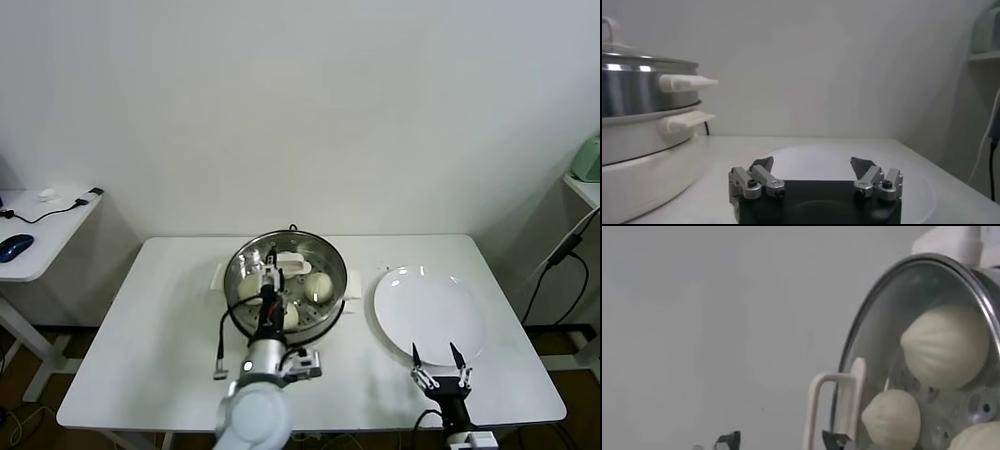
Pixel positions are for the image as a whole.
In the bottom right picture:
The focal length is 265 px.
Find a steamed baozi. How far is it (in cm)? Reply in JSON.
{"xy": [946, 346], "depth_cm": 23.2}
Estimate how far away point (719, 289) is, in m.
0.578
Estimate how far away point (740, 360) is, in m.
0.587
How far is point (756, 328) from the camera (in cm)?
58.2
